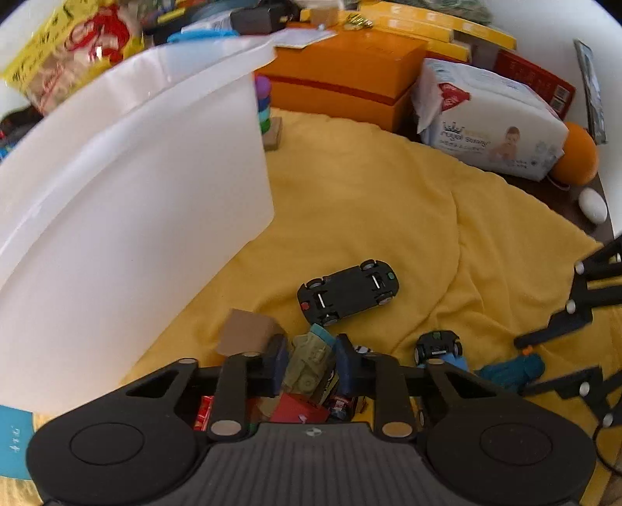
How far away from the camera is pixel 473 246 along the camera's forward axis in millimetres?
202

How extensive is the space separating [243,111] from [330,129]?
0.166 meters

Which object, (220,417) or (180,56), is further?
(180,56)

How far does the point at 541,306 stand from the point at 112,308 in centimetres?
30.1

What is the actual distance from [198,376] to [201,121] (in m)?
0.116

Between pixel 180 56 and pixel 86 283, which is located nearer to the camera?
pixel 86 283

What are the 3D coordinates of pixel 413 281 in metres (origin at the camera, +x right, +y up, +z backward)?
(0.072, -0.003, -0.194)

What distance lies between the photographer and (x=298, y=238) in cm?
22.2

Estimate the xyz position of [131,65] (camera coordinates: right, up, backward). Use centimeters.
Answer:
(-16.0, 18.9, -16.9)

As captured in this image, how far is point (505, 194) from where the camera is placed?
22.3 cm

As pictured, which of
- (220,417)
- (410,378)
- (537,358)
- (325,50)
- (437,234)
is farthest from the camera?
(325,50)

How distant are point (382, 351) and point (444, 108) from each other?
0.724 feet

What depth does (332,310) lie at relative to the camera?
18.2cm

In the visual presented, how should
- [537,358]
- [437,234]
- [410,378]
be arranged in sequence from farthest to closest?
[437,234], [537,358], [410,378]

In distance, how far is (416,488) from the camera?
3.8 centimetres

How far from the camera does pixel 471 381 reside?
0.266 feet

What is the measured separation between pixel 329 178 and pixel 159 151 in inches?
6.29

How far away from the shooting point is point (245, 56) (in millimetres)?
109

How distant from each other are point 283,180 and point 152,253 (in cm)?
14.1

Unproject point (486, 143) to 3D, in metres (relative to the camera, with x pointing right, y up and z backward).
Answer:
(0.175, 0.133, -0.228)

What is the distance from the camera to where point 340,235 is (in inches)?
8.62

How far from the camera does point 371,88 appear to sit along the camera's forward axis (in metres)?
0.252

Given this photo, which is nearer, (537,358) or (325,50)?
(537,358)
